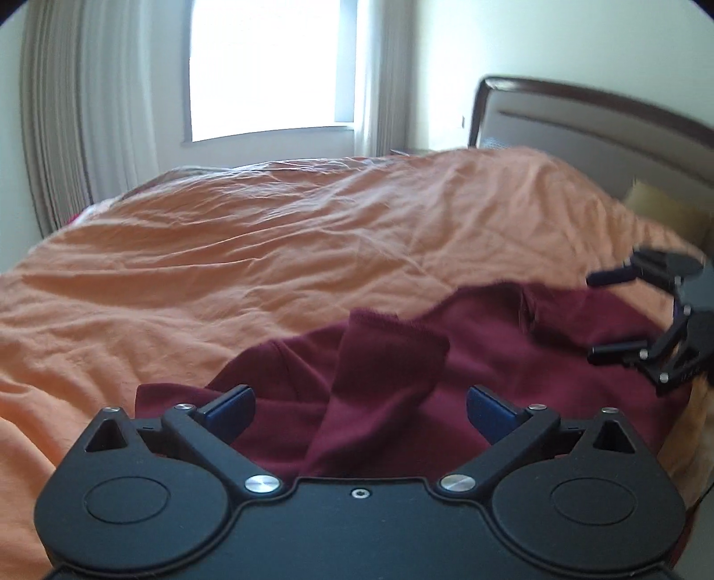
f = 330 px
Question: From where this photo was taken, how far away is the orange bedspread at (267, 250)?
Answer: The orange bedspread at (267, 250) is at a depth of 0.433 metres.

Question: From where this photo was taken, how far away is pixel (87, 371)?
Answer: Pixel (87, 371) is at a depth of 0.217 metres.

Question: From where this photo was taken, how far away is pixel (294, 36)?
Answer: Pixel (294, 36) is at a depth of 2.277 metres.

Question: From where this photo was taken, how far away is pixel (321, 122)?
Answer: Pixel (321, 122) is at a depth of 2.855 metres.

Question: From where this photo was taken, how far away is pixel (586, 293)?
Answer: Pixel (586, 293) is at a depth of 0.384 metres.

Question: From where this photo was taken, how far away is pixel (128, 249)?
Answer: Pixel (128, 249) is at a depth of 0.408 metres.

